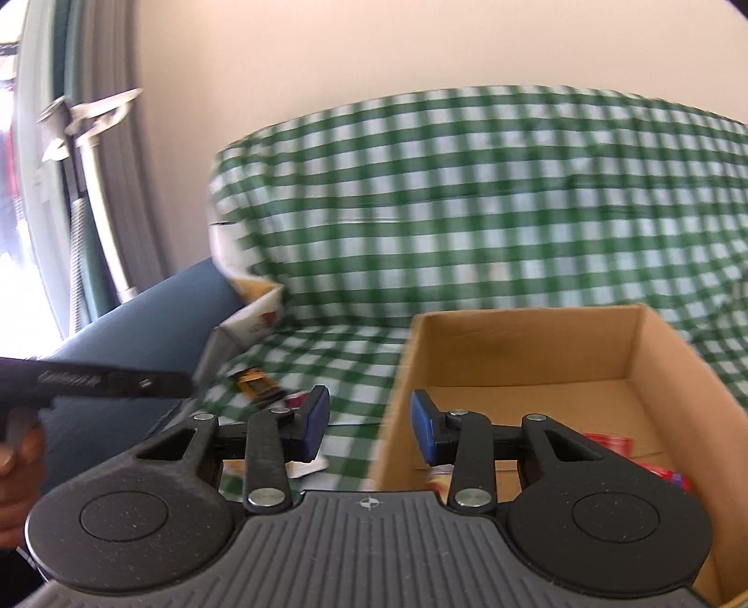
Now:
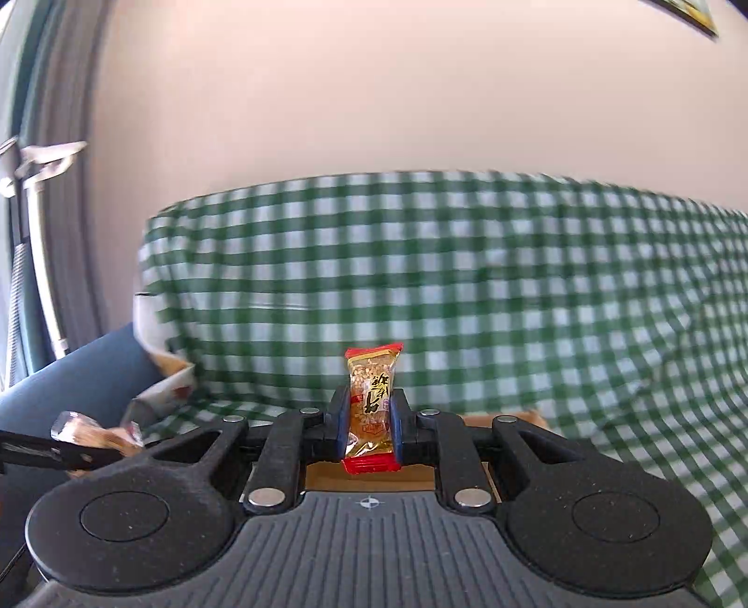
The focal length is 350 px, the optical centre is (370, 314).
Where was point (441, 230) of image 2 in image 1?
[525, 139]
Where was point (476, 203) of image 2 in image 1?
[555, 114]
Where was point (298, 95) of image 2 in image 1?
[359, 24]
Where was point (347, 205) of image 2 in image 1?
[429, 118]
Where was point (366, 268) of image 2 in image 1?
[456, 177]
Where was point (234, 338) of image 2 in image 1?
[323, 256]
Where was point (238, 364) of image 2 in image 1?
[328, 283]
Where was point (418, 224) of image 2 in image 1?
[502, 134]
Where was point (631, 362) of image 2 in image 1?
[714, 276]
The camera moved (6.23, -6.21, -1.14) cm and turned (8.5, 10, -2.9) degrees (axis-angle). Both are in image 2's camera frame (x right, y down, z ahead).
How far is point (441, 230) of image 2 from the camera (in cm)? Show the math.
Match in image 1: (525, 139)
Lens distortion: too large to triangulate
Estimated depth ≈ 60.7 cm
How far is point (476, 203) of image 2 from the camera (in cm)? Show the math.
Match in image 1: (555, 114)
Lens distortion: too large to triangulate
Estimated depth ≈ 60.8 cm
